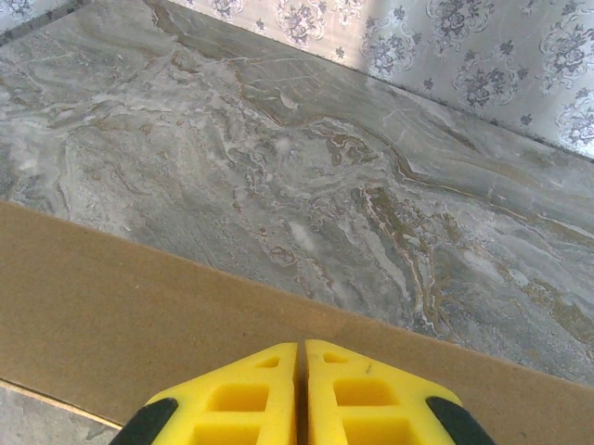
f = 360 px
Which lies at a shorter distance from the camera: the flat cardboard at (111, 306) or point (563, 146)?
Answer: Of point (563, 146) and the flat cardboard at (111, 306), the one nearer the lens is the flat cardboard at (111, 306).
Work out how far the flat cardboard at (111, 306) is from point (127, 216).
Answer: Going straight from the flat cardboard at (111, 306) to point (127, 216) covers 213 mm.
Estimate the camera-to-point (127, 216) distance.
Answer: Looking through the camera, point (127, 216) is about 309 mm away.
